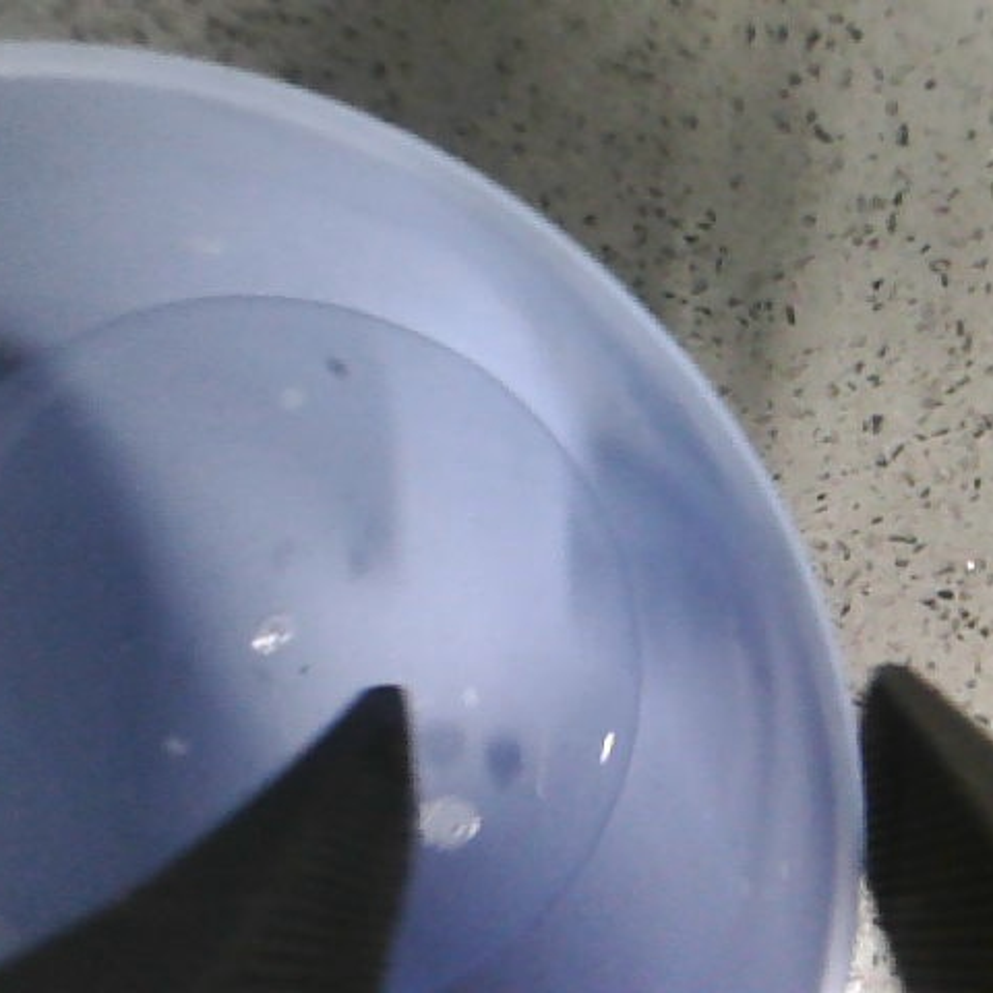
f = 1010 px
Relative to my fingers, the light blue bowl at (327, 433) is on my left.
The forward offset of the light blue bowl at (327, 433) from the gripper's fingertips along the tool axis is 2.0 inches.
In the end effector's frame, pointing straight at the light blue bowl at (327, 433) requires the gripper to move up.
